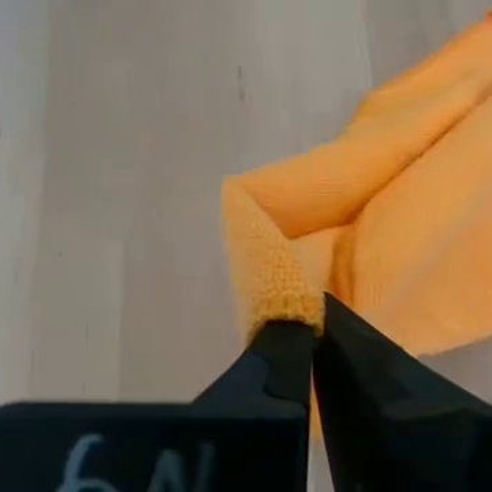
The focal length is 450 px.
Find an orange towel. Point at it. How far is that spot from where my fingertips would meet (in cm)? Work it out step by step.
Where the fingertips would meet: pixel (308, 323), depth ≈ 10.9 cm
Orange towel: pixel (458, 216), depth ≈ 19.4 cm
Ahead = object depth - fingertip depth = 19.4 - 10.9 = 8.5 cm
Right of the fingertips ≈ 7.4 cm
Down from the fingertips ≈ -3.2 cm
Total distance = √(ahead² + right² + down²) = √(8.5² + 7.4² + (-3.2)²) = 11.7 cm
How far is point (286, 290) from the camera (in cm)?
9.9
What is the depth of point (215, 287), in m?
0.227
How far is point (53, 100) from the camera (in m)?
0.257
